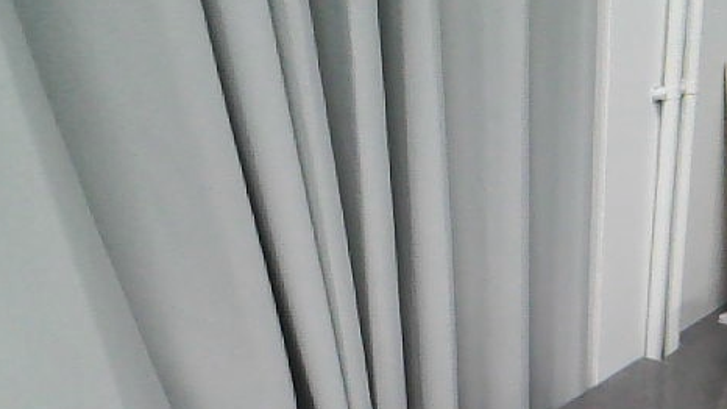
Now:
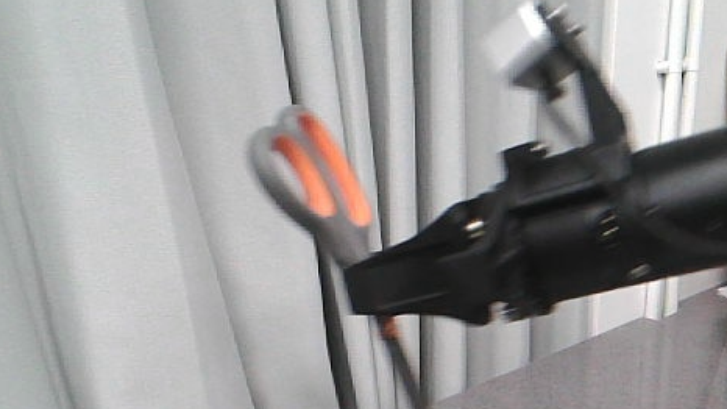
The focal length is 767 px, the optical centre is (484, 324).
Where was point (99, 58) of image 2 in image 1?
[1, 183]
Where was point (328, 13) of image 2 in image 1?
[284, 81]
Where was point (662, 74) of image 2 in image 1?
[658, 100]
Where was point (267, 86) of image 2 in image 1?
[216, 174]
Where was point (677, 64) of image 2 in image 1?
[676, 89]
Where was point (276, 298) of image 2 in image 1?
[242, 407]
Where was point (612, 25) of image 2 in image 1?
[603, 52]
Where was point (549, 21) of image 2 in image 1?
moved
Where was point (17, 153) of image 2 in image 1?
out of view
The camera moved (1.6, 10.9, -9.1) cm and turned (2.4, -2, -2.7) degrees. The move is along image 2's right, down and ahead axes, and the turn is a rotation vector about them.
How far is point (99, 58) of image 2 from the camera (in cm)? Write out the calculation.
Same point in image 1: (1, 183)
Lens distortion: small
With the camera's turn undone = (1, 183) rotated by (-2.4, 2, 2.7) degrees = (47, 197)
Parallax in y = 197 - 58 = 139 px
Pixels from centre = 197 - 324 = -127 px
Depth = (focal length × move down - pixels from centre × move ahead) / parallax = (767 × 10.9 - (-127) × (-9.1)) / 139 = (8360.3 - 1155.7) / 139 = 7204.6 / 139 = 51.8 cm
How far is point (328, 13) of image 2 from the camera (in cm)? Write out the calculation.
Same point in image 1: (284, 81)
Lens distortion: small
With the camera's turn undone = (284, 81) rotated by (-2.4, 2, 2.7) degrees = (325, 109)
Parallax in y = 109 - 13 = 96 px
Pixels from centre = 109 - 324 = -215 px
Depth = (focal length × move down - pixels from centre × move ahead) / parallax = (767 × 10.9 - (-215) × (-9.1)) / 96 = (8360.3 - 1956.5) / 96 = 6403.8 / 96 = 66.7 cm
